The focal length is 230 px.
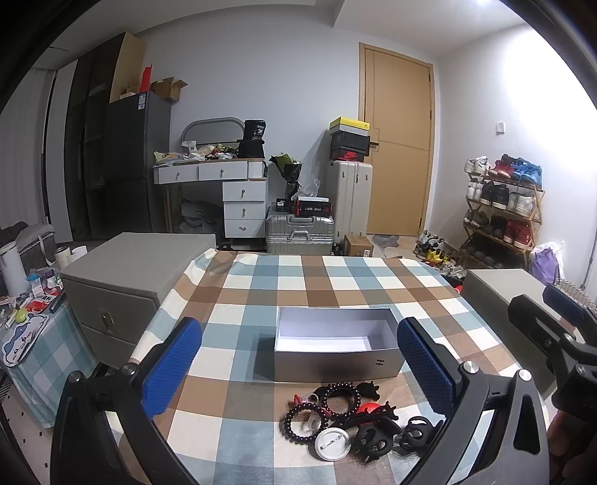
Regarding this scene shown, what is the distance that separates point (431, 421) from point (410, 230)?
2542 mm

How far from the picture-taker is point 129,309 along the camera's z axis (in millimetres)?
396

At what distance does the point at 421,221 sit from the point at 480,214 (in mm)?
1037

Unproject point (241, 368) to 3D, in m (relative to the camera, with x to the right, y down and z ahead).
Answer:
(-0.085, 0.166, 0.301)

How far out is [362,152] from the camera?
171.7 centimetres

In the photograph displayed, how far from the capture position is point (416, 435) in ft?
0.56

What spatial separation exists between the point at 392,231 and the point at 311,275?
213.1 cm

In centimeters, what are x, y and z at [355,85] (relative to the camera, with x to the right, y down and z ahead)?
(55.3, -168.4, 177.5)

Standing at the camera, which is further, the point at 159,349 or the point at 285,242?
the point at 285,242

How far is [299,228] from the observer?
5.180ft

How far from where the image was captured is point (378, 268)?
2.112 ft

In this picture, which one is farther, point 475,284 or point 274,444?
point 475,284

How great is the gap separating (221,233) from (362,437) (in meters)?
1.92

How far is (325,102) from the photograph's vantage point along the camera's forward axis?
1840 mm

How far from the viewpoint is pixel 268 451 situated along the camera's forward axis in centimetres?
18.4

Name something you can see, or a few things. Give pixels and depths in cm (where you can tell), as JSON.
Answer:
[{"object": "shoe rack", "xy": [504, 209]}, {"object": "empty silver box", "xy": [336, 353], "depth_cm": 26.1}, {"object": "desk", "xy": [220, 175], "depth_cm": 160.9}, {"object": "cluttered low table", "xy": [26, 317]}, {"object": "round white badge", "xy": [332, 444], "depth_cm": 18.8}]

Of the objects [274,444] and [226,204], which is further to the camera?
[226,204]

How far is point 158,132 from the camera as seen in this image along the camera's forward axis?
61.75 inches
